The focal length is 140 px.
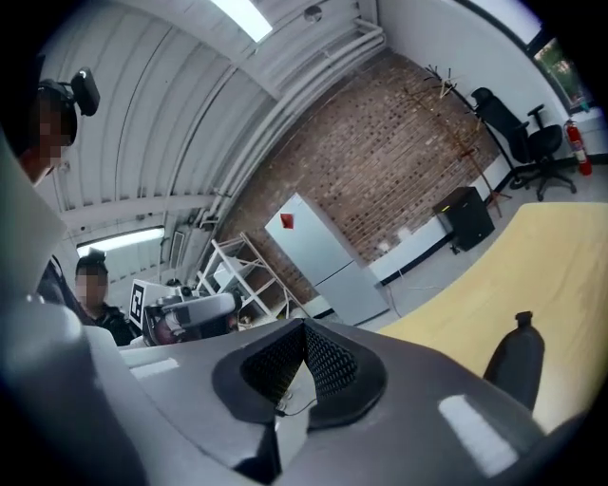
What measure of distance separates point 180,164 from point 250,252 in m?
1.665

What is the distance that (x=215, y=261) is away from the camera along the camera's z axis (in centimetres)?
195.1

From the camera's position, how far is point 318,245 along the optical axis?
4.325 ft

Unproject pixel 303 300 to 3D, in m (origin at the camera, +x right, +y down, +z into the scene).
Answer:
(-0.019, 0.868, 2.284)

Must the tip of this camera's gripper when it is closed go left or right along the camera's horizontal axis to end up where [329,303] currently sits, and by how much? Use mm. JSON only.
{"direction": "right", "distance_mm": 262}

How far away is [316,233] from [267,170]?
4.433 ft

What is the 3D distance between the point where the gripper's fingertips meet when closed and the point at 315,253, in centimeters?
124.8

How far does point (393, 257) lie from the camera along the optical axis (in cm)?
160.4

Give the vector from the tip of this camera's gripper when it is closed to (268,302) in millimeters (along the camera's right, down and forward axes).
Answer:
(-681, 986, 2487)

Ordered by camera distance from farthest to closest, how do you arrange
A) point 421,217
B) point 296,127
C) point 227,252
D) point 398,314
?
point 227,252 → point 296,127 → point 421,217 → point 398,314

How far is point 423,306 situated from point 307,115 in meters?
2.290

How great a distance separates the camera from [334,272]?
4.362 feet

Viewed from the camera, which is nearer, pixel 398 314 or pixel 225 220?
pixel 398 314

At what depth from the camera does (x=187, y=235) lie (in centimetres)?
209.6

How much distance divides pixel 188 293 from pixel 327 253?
1188mm

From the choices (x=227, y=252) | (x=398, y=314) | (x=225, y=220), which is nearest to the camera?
(x=398, y=314)

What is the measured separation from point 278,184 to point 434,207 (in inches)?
77.41

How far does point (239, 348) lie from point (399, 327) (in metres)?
0.352

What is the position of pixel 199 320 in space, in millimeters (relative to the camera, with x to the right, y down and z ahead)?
(-121, 84, 135)

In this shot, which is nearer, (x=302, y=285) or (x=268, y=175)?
(x=268, y=175)

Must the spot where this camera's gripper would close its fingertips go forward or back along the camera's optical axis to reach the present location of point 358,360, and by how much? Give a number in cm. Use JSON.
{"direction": "back", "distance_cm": 3.9}

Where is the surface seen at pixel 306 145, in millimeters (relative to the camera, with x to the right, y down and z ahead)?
(22, -1329, 1647)

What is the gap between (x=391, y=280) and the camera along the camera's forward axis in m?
1.654

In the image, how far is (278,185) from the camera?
192.7 cm

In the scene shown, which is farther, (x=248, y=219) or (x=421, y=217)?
(x=248, y=219)

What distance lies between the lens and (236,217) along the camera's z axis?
236.3 cm

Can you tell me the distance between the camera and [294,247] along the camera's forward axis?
1.413 m
